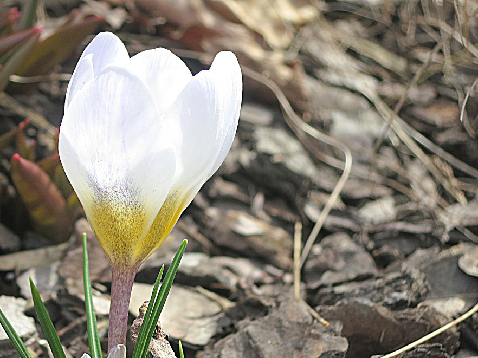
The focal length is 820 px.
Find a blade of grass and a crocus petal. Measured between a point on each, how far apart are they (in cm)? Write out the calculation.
Blade of grass: at (148, 332), depth ≈ 15.5 cm
Crocus petal: at (198, 138), depth ≈ 14.4 cm
Difference across the image ≈ 3.7 cm
Depth difference = 15.5 − 14.4 = 1.1 cm
Distance = √(difference across the image² + depth difference²) = √(3.7² + 1.1²) = 3.9 cm
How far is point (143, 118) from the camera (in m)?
0.139
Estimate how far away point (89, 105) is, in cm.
13.9
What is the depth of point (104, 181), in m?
0.145
